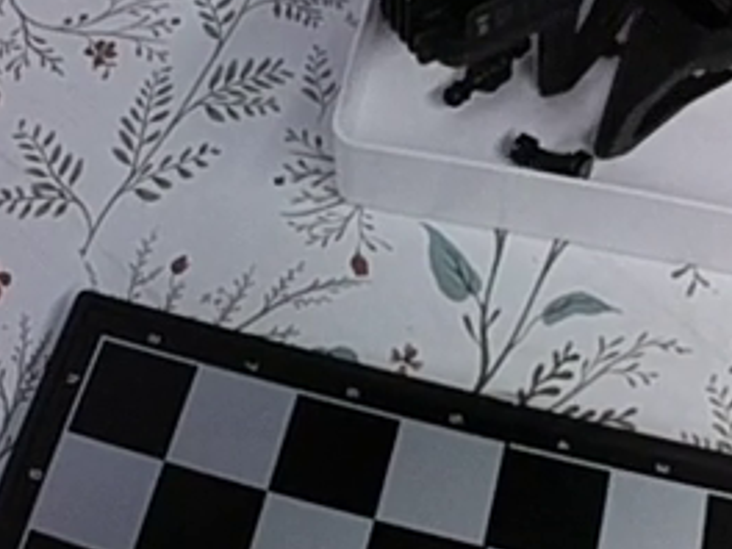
### depth from camera for pixel <567, 428>
27.7 centimeters.

### Pixel <223, 514> — depth?
26.0 centimeters.

### Judging from the image, how far is pixel <533, 242> from pixel <719, 18>?
10.3 centimeters.

### How far are pixel <148, 542> and pixel <567, 428> from each other?
12.7 centimeters.

